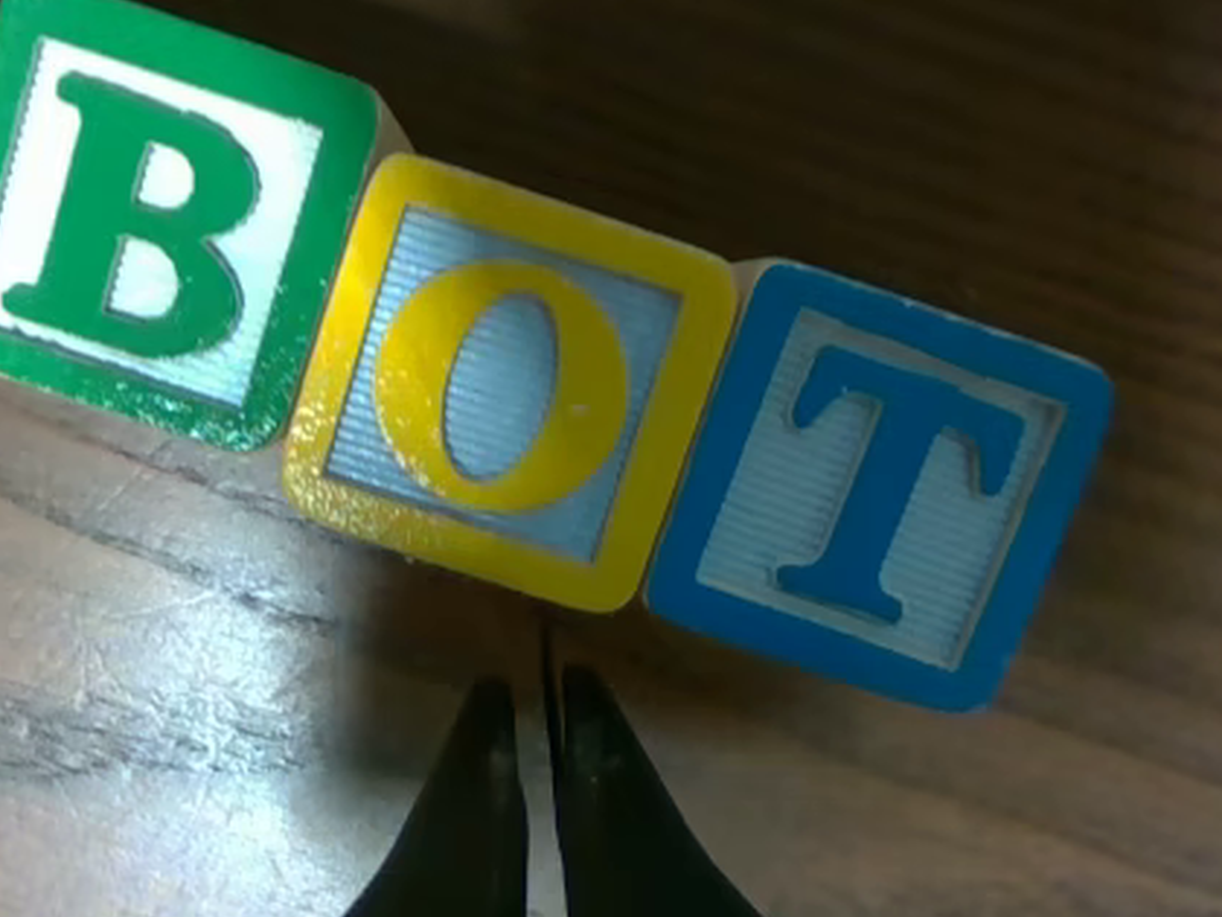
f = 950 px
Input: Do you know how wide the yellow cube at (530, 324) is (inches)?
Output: 1.2 in.
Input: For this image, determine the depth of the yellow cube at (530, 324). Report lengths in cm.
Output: 7.2 cm.
